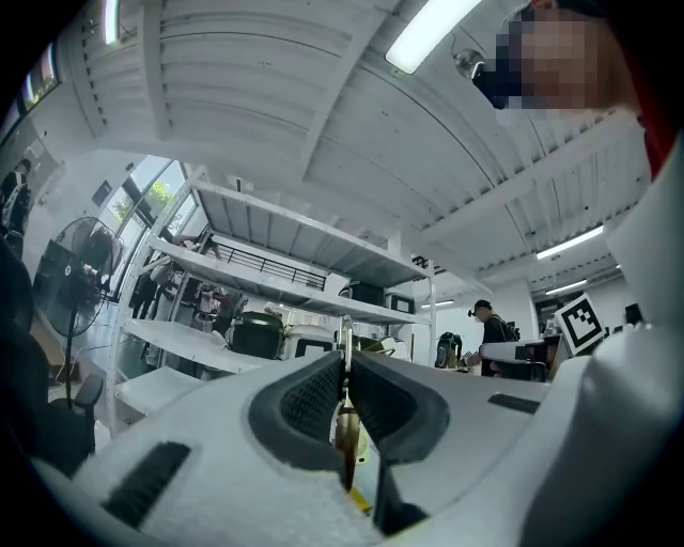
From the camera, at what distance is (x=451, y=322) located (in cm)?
431.6

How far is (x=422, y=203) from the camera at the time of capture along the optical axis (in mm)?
1898

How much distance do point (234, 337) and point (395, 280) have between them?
1451mm

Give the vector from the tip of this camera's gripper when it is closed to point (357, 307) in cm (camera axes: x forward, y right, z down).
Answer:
(80.8, 7.7, 15.6)

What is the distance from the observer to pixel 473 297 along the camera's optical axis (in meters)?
3.911

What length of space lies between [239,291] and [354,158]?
171.2cm

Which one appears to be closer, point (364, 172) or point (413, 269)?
point (413, 269)

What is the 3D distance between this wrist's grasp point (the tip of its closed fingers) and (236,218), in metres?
1.260

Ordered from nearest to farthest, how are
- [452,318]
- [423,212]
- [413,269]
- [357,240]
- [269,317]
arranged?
[269,317] → [357,240] → [413,269] → [423,212] → [452,318]

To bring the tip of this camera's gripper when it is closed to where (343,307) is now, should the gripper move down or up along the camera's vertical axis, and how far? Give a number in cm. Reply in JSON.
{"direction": "down", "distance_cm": 15.1}

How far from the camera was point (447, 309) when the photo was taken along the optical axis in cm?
455.2

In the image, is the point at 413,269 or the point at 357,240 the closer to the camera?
the point at 357,240

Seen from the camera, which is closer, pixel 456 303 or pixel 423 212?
pixel 423 212

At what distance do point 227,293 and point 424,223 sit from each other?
129.09 inches

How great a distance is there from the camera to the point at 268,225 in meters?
1.058

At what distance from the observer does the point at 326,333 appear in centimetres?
99.3

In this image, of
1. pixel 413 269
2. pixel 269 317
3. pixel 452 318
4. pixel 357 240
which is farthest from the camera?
pixel 452 318

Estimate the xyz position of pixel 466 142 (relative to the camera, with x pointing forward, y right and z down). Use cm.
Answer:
(105.0, 117.4, -122.7)

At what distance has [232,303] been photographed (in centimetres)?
224.6

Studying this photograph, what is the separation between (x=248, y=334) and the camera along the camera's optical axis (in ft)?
2.607

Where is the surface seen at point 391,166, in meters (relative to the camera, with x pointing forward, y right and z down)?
(1.521, 0.528, -1.142)

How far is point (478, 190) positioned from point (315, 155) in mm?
1949

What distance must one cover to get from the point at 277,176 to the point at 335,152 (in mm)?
685

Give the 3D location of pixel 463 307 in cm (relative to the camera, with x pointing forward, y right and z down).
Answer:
(412.5, 362.4, 108.4)

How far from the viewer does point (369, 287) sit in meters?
1.164

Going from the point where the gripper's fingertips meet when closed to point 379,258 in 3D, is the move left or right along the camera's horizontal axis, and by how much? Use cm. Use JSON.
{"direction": "right", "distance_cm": 28.2}

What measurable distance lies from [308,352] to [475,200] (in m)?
2.427
